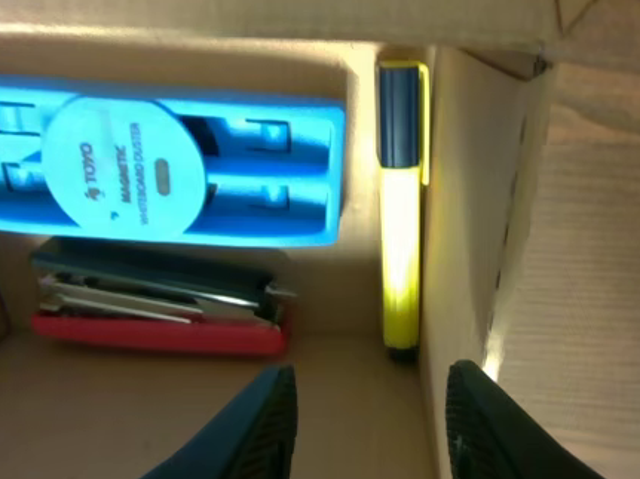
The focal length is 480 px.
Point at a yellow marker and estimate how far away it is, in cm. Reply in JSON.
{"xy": [404, 74], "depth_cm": 15.2}
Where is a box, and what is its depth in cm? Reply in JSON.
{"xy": [31, 413], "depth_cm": 17.2}
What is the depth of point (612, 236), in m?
0.20
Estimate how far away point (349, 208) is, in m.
0.19
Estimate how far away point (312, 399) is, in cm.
18.3
